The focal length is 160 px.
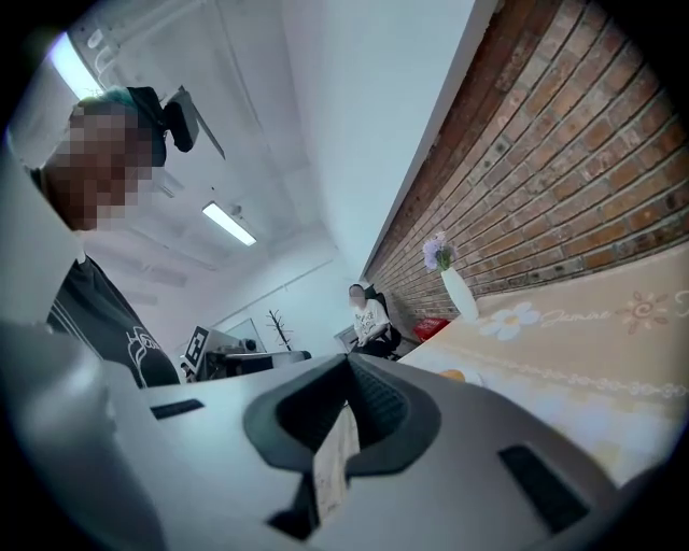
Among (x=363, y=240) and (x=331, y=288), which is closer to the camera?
(x=363, y=240)

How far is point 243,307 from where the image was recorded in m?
3.34

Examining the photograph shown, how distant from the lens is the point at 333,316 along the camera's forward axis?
3.32 m

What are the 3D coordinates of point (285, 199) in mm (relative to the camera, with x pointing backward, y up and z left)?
(-2660, 1352, 1089)

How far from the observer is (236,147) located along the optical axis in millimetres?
1431

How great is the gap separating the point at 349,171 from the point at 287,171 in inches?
58.52

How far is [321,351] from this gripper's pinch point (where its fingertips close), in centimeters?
342.3

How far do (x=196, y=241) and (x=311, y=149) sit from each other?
9.092 feet

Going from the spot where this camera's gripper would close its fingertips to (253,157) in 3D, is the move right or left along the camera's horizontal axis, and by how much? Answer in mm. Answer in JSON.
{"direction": "left", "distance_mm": 1200}

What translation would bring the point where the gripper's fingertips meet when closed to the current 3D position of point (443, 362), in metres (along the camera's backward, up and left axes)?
(-0.288, -0.197, -0.283)

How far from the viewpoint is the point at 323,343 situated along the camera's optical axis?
10.416ft

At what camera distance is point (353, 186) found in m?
1.30

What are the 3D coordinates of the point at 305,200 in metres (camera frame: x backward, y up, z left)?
(-2.913, 1.430, 0.797)

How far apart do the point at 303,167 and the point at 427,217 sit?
2165 millimetres

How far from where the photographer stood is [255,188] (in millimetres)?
2149

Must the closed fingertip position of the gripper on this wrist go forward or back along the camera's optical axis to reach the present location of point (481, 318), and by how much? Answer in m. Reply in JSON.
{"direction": "forward", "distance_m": 0.357}

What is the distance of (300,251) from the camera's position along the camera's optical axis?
3.66 metres

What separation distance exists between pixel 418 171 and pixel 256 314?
12.458 ft

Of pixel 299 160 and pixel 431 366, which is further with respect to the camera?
pixel 299 160

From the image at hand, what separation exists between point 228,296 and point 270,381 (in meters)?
4.37

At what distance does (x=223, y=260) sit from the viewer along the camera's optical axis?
356.3cm

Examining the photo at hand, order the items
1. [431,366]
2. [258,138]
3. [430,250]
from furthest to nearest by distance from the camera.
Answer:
[258,138] > [430,250] > [431,366]

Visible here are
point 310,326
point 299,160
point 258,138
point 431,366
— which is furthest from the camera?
point 310,326

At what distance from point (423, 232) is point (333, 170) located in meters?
1.11

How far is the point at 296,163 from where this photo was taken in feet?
6.75

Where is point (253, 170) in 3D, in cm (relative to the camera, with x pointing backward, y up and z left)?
(-184.3, 144.8, 128.8)
